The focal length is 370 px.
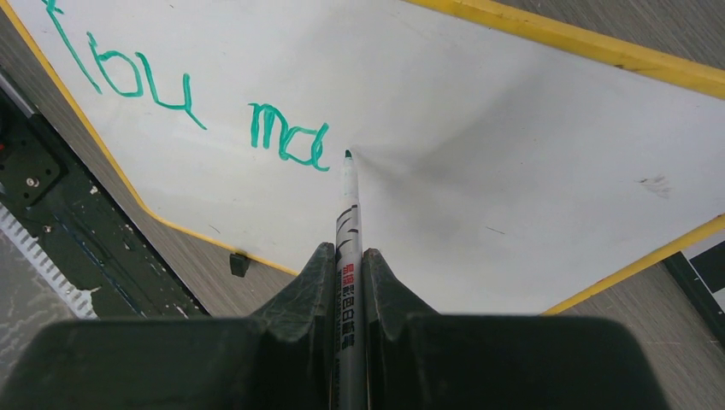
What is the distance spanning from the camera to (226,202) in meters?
0.279

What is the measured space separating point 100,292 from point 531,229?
0.447m

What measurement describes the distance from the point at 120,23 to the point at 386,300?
0.589 feet

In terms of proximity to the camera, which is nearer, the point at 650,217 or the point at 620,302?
the point at 650,217

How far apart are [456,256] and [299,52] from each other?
14.8cm

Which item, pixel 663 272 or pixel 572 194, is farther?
pixel 663 272

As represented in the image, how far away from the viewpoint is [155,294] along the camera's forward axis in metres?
0.404

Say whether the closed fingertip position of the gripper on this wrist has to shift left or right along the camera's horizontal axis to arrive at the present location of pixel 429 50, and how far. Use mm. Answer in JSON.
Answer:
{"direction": "right", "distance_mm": 28}

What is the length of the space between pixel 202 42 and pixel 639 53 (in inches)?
6.54

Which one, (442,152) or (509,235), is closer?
(442,152)

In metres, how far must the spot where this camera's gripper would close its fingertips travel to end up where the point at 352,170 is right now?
0.042

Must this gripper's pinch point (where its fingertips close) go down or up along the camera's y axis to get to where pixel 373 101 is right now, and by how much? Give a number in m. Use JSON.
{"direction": "up", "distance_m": 0.064}

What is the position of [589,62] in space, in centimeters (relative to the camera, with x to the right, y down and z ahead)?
(7.4, -4.7, 11.7)

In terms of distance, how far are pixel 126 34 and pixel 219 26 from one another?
0.056 metres

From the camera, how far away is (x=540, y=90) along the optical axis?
0.424ft

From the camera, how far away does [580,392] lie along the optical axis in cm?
3.1

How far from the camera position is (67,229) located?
1.332 ft

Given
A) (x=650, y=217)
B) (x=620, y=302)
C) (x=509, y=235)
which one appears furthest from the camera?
(x=620, y=302)

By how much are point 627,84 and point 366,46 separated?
8.9cm

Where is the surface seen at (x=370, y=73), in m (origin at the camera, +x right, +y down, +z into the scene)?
(0.005, -0.054, 0.147)

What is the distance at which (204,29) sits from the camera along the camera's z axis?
157mm

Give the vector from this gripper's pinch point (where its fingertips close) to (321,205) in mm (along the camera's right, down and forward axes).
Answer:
(-20, -21, 88)

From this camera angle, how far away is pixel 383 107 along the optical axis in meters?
0.158

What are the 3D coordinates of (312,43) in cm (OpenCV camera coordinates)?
(-1.8, -6.6, 14.5)

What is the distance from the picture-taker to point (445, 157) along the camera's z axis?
0.169 meters

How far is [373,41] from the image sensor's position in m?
0.135

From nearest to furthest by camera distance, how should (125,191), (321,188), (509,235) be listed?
(509,235), (321,188), (125,191)
